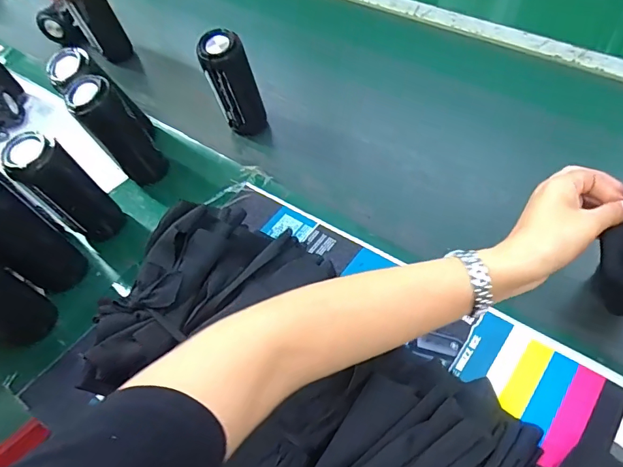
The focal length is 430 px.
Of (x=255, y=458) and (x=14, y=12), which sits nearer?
(x=255, y=458)

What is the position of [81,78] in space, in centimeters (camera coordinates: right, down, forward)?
(-27.4, -18.3, 59.4)

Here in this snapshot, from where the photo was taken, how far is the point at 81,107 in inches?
22.12

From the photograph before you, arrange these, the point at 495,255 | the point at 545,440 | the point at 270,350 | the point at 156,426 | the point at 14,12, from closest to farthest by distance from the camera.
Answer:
the point at 156,426
the point at 270,350
the point at 495,255
the point at 545,440
the point at 14,12

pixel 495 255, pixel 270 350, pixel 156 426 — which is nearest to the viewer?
pixel 156 426

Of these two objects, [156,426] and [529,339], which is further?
[529,339]

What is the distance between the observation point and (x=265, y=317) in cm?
31.7

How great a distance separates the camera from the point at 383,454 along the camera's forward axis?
344mm

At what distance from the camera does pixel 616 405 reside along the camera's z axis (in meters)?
0.375

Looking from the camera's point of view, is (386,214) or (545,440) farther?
(386,214)

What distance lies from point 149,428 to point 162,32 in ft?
3.754

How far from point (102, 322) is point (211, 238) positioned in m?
0.127

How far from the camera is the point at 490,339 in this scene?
442 millimetres

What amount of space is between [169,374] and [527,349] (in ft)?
1.162

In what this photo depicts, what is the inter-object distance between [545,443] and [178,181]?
0.580 meters

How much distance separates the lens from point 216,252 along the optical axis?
0.455 m

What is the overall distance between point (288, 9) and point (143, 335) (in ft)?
2.576

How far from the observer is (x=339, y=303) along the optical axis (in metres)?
0.313

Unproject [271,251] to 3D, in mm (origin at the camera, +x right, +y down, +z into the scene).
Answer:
(-40, 22, 471)

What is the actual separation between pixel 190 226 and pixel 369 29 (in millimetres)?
566

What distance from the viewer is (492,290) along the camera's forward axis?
0.329 metres

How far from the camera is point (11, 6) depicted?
1.114 m

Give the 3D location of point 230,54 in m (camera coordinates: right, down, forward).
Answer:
(-0.101, -0.229, 0.619)
